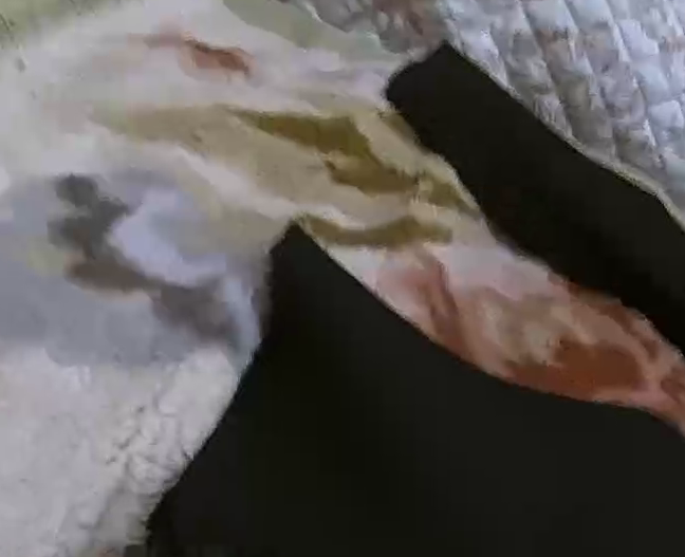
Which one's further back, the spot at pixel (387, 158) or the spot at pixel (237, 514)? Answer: The spot at pixel (387, 158)
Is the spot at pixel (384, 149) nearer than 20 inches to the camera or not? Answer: Yes
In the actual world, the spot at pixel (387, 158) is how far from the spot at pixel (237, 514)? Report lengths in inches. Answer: About 7.8 inches
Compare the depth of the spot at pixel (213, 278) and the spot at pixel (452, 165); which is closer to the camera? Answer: The spot at pixel (213, 278)
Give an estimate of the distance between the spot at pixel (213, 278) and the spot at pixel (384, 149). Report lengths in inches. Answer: About 5.5 inches
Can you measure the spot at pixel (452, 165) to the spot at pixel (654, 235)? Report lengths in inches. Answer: About 4.5 inches
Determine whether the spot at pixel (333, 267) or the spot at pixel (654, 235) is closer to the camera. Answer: The spot at pixel (333, 267)
